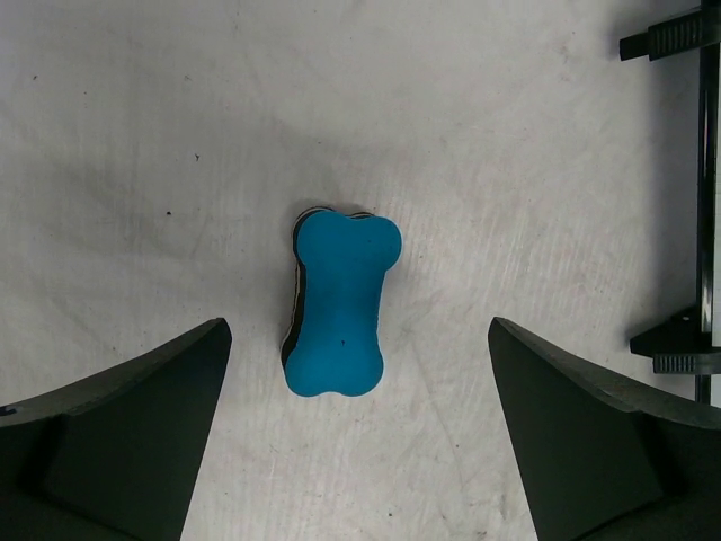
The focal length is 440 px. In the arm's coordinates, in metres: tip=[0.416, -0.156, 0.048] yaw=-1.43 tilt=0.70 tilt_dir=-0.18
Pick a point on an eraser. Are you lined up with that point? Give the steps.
Eraser: at (339, 306)
Going straight down, the gripper lands at: (347, 314)
Offset right in the image ≈ -0.003 m
Offset up in the image ≈ 0.003 m
Image right, in the arm's axes = (cos(yaw), sin(yaw)) = (cos(-1.43), sin(-1.43)) = (0.140, -0.990)
Image up, in the arm's axes = (-sin(yaw), cos(yaw)) = (0.990, 0.140)
Move = offset right * image right + offset up * image up = -0.003 * (0.140, -0.990) + 0.003 * (0.990, 0.140) = (0.003, 0.003) m
Goal = tip + move = (0.416, -0.156) + (0.003, 0.003) = (0.419, -0.153) m
Distance to move = sqrt(0.003^2 + 0.003^2) = 0.004 m
Lined up (within 0.02 m)? 0.004 < 0.02, so yes
